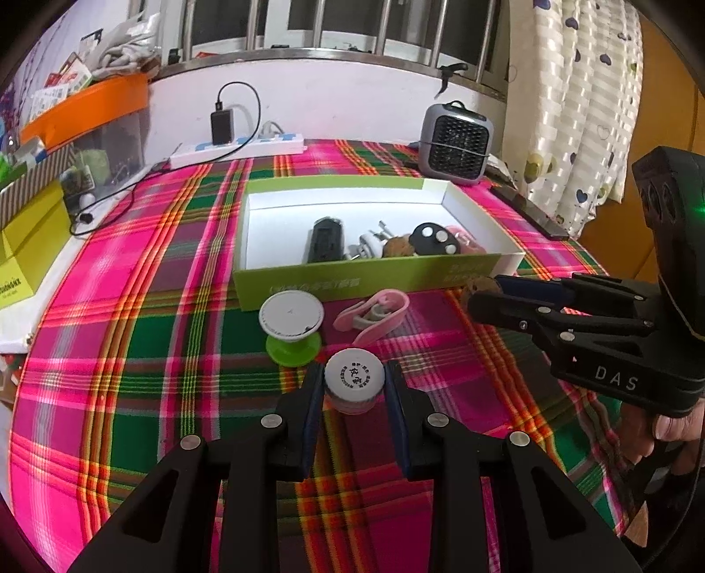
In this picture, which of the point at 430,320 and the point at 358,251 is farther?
the point at 358,251

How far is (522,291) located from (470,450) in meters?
0.130

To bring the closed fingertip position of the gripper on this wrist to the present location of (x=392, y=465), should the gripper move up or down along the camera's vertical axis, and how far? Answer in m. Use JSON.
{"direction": "down", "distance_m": 0.050}

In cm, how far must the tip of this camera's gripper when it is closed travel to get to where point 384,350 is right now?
4.3

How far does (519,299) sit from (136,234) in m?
0.360

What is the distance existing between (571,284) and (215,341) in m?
0.234

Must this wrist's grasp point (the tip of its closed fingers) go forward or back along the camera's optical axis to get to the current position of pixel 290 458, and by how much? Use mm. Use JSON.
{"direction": "back", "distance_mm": 64}

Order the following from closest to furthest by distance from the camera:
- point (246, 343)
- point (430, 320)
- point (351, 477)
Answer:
point (351, 477)
point (246, 343)
point (430, 320)

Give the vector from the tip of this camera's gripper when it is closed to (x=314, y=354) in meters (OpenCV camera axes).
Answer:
(-0.022, -0.002, 0.026)

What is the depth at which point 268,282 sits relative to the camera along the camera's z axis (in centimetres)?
16.1

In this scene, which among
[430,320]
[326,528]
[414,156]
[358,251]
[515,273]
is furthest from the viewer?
[414,156]

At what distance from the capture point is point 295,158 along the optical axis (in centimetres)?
41.1

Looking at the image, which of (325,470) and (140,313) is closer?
(325,470)

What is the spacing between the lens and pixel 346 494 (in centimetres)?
10.6

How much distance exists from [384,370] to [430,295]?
110mm

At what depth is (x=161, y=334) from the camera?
0.154 metres

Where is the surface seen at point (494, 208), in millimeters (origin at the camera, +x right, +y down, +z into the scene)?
(222, -143, 367)

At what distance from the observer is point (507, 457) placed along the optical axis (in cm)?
5.9

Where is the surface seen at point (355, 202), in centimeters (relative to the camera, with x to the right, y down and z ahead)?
(0.4, -11.1, 29.8)

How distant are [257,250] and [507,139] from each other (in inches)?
24.96

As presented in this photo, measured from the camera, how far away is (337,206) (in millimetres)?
287

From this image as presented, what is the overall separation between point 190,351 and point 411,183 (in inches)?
11.18

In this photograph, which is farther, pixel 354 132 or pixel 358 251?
pixel 354 132

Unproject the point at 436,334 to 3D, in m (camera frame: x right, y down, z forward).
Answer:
(0.059, 0.025, 0.182)

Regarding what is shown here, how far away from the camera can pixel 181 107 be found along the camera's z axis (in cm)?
38.3

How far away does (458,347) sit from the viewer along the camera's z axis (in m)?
0.176

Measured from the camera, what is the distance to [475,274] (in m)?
0.212
